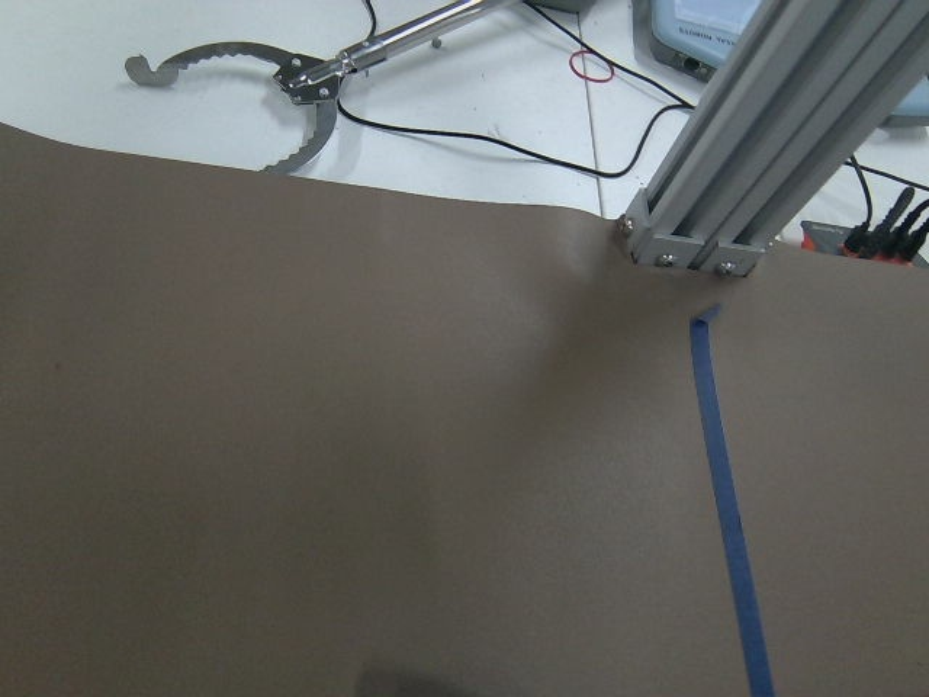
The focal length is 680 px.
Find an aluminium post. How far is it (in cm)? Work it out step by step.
Pixel: (725, 189)
Opposite edges: (708, 83), (838, 167)
Apparent span = √((838 − 708)² + (167 − 83)²) = 155 px
Actual span ≈ 6.7 cm
Depth = focal length × actual span ÷ apparent span = 680 × 6.7 ÷ 155 = 29.4 cm
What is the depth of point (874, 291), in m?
0.375
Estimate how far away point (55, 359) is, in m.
0.265
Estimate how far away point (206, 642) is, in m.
0.227
